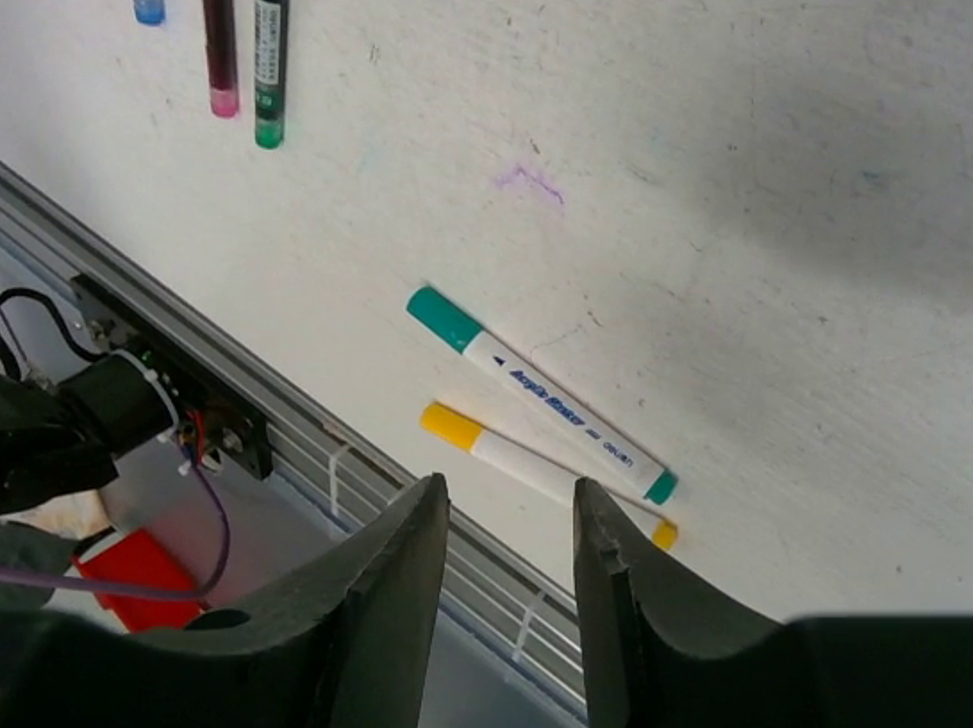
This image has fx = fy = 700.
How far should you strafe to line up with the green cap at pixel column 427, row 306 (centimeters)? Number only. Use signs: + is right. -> -3.7
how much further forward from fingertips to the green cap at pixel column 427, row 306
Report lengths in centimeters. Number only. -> 12.2
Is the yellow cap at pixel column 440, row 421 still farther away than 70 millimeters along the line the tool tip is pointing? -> yes
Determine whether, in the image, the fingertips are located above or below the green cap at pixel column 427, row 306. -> below
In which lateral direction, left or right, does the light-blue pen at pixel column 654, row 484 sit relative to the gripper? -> right
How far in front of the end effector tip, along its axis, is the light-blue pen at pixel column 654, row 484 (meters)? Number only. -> 0.056
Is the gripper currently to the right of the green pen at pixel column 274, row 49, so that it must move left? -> yes
